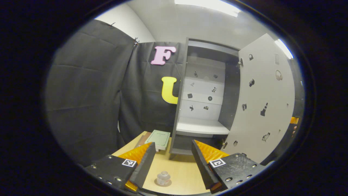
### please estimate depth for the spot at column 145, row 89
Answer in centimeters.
96.1 cm

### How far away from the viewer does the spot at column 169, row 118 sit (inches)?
36.9 in

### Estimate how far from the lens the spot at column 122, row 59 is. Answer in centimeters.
86.2 cm

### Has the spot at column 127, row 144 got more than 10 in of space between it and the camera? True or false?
true

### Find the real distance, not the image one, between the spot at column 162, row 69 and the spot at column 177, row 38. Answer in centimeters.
178.3 cm

